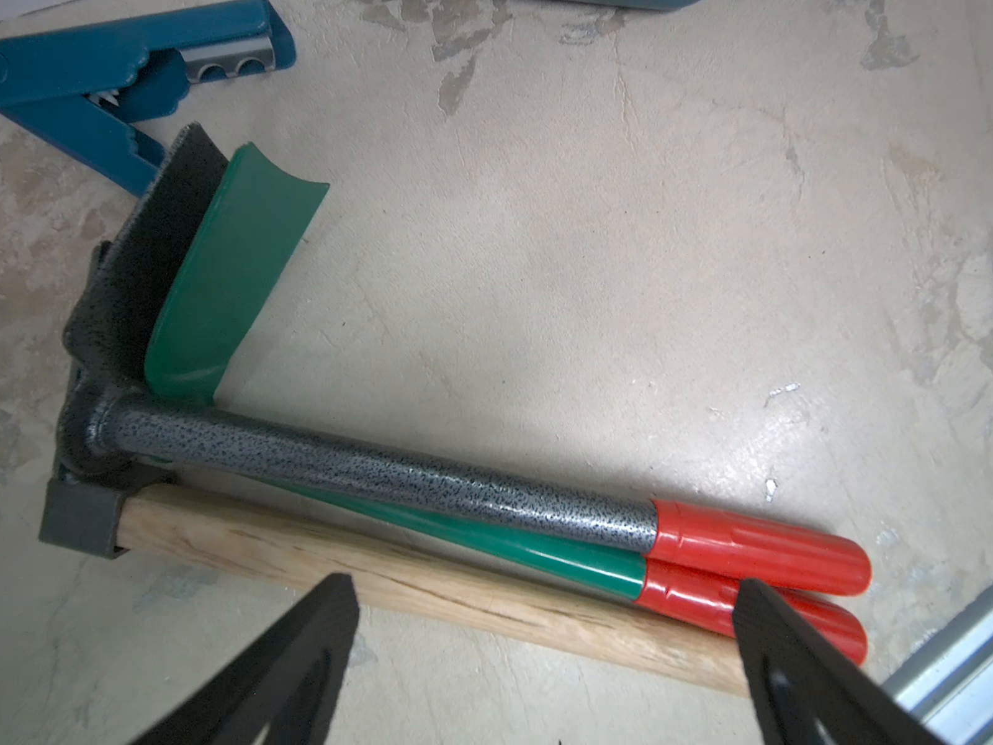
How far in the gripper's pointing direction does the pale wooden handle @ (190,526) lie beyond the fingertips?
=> Around 7.1cm forward.
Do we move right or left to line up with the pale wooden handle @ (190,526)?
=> Left, that's it.
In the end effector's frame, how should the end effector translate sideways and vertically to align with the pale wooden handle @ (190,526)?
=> The gripper should go 15.9cm left and 5.5cm down.
